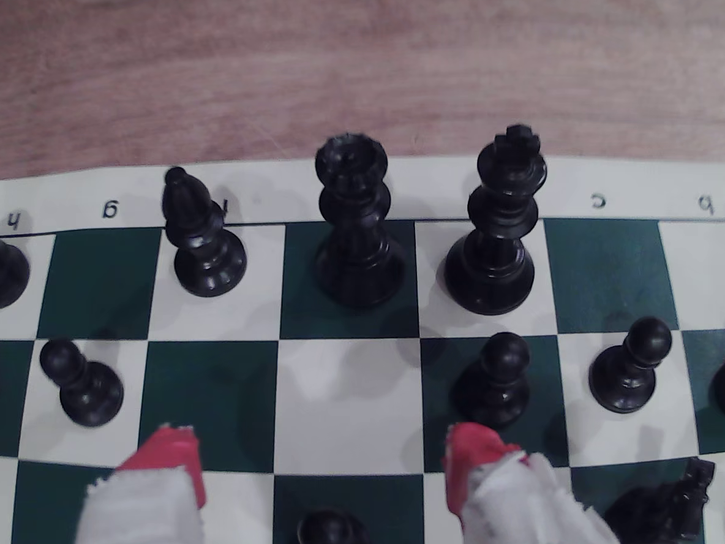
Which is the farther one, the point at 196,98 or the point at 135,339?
the point at 196,98

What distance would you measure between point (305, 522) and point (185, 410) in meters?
0.05

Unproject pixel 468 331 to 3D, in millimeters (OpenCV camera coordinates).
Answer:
(28, 16, 198)

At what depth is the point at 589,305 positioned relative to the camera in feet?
0.66

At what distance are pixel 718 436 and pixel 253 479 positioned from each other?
12.3 centimetres

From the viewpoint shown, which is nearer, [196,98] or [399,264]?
[399,264]

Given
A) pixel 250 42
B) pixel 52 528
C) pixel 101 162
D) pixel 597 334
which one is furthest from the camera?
pixel 250 42

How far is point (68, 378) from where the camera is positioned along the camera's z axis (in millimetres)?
169

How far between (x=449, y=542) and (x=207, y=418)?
0.226 feet

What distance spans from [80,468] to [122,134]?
0.11 metres

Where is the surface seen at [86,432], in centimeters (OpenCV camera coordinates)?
(-7.4, 4.3, 18.7)

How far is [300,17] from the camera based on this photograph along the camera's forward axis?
0.26 m

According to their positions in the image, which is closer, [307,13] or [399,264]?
[399,264]

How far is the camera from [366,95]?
0.24 metres

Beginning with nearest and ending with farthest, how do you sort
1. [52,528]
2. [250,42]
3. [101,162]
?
[52,528] → [101,162] → [250,42]

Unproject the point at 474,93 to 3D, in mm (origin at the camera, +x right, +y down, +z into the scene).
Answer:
(36, -58, 238)

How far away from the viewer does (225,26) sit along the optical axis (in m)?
0.26

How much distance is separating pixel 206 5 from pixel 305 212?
0.11m

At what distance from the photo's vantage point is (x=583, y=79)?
0.790 feet

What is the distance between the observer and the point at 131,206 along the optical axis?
0.22 meters

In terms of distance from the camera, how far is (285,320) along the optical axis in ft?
0.66

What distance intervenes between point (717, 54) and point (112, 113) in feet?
0.73

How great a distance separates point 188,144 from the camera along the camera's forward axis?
0.23 meters
